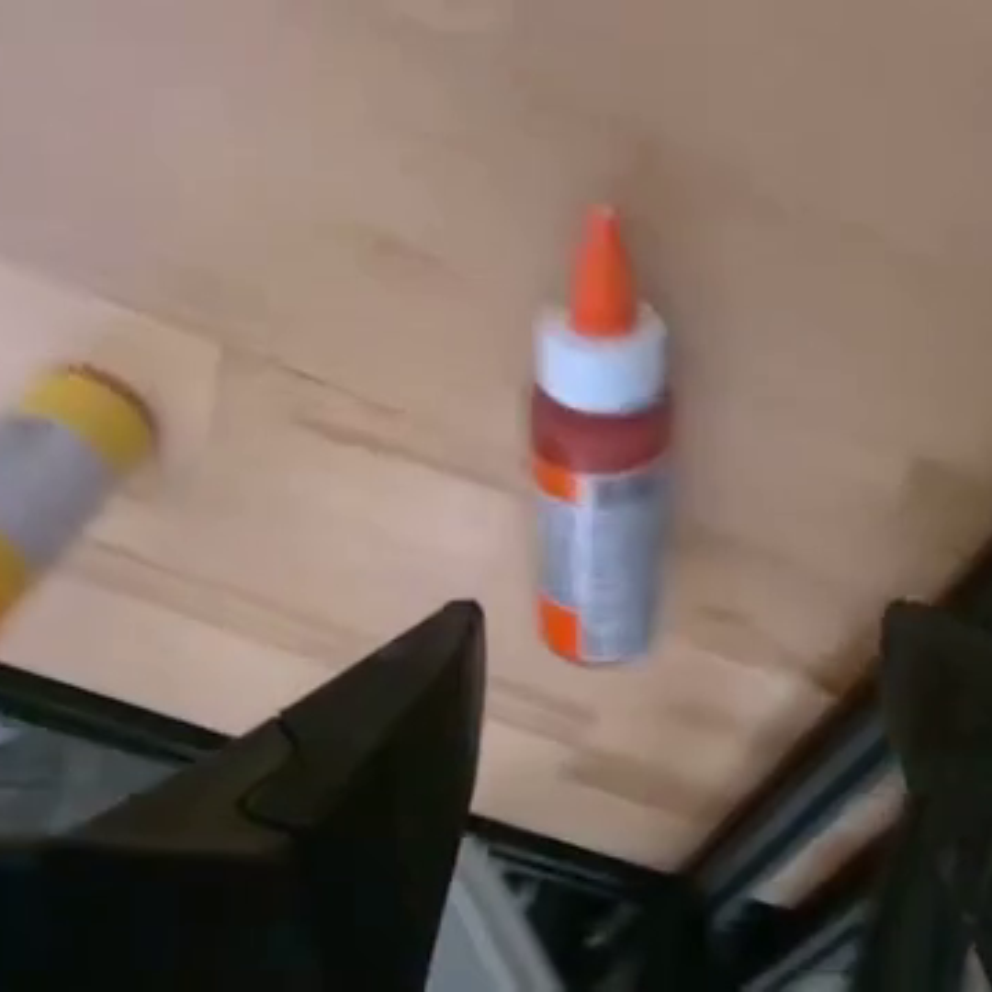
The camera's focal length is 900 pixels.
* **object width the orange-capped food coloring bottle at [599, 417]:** 30 mm.
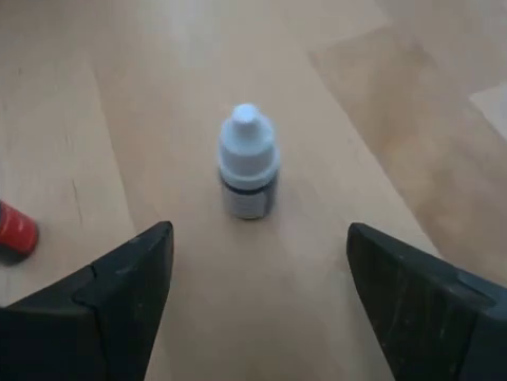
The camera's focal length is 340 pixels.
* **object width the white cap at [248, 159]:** 15 mm.
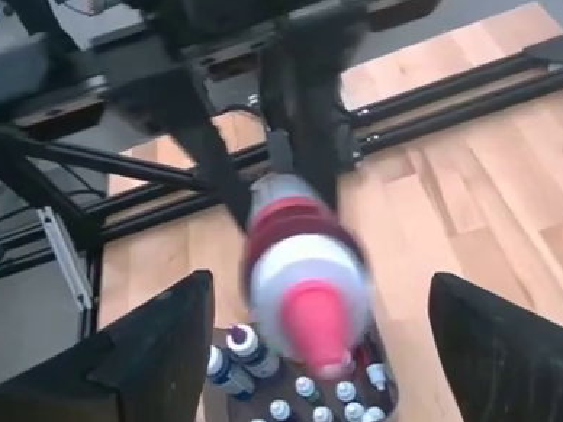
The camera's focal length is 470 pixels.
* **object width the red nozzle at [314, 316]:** 13 mm.
